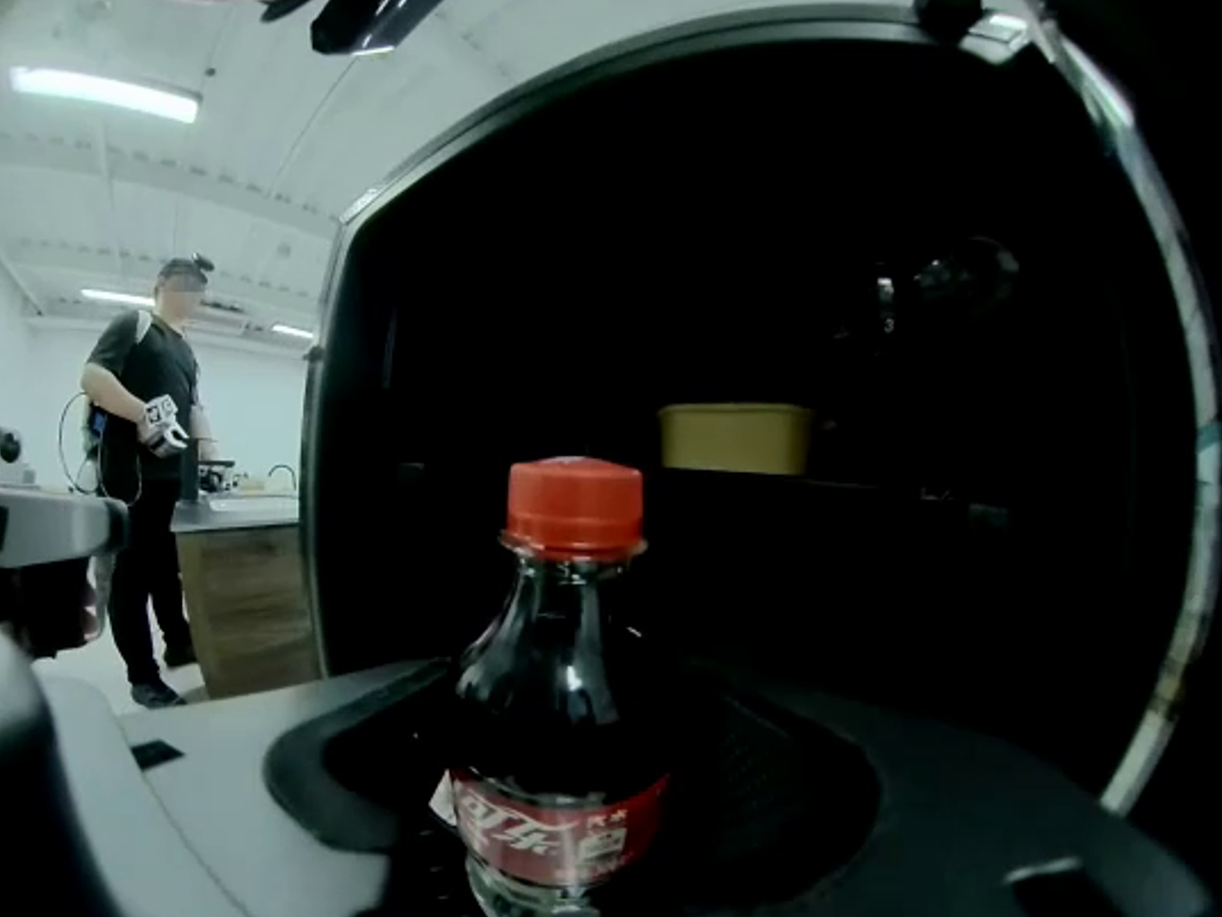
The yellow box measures 4.2 centimetres across.
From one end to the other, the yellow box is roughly 9.4 centimetres.
